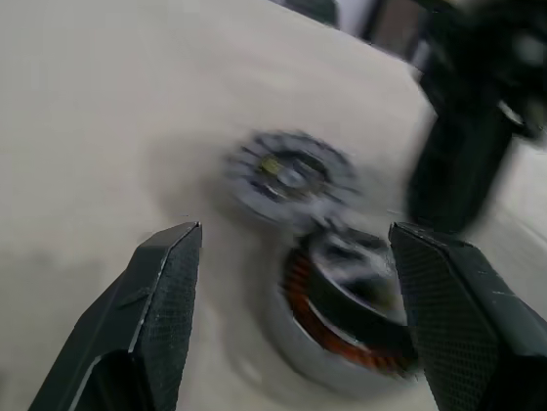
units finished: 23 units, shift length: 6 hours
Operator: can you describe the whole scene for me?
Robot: two dark gripper fingers reach in from the bottom over a pale, plain surface. between them is a round silvery part with coppery orange inside, and a grey disc with a notched rim sits just beyond it. a blurry black object hangs in on the right side.
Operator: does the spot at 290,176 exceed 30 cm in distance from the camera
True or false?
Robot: false
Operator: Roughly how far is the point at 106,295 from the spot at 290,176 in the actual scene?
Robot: Estimated: 14.3 cm.
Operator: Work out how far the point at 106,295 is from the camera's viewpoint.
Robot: The point at 106,295 sits about 6.8 cm away.
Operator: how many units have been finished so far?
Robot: 23 units
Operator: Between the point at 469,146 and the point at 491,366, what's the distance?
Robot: About 11.5 cm, straight-line.
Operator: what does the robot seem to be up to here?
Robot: handling or assembling motor-like parts
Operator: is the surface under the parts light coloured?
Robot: yes, it's a pale off-white surface.
